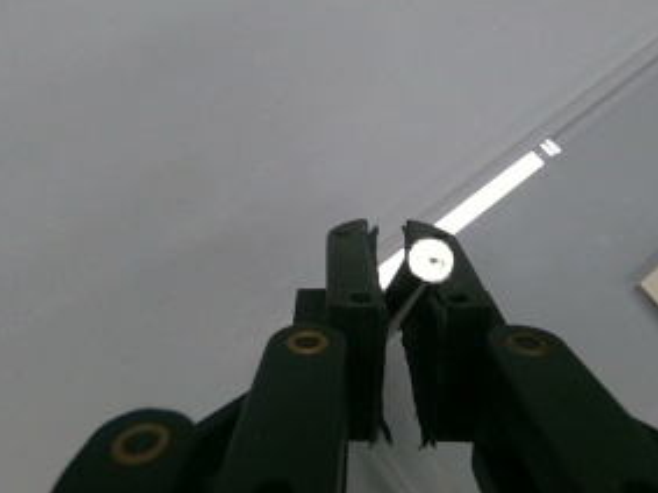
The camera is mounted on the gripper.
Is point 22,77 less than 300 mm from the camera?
yes

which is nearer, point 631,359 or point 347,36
point 631,359

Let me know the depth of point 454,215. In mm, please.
about 142 mm

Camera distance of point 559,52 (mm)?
about 165 mm

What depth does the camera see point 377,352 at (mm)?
about 79 mm

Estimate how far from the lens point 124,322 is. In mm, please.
about 127 mm

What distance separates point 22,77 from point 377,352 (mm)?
about 138 mm

